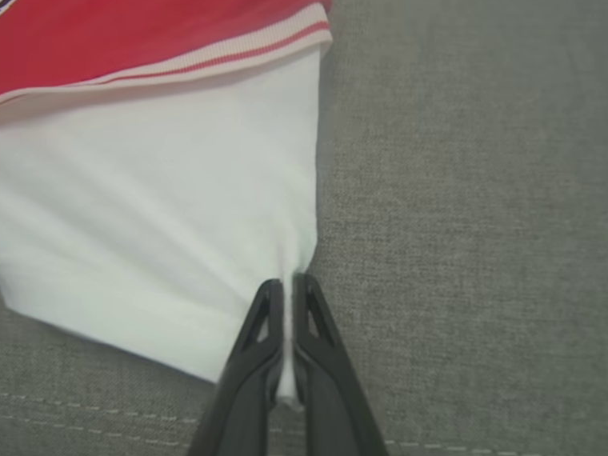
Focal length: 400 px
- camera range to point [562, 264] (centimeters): 11.8
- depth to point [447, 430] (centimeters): 9.7
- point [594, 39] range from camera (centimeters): 16.3
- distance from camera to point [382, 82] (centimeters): 15.5
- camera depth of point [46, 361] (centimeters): 10.7
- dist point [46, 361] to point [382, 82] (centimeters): 14.8
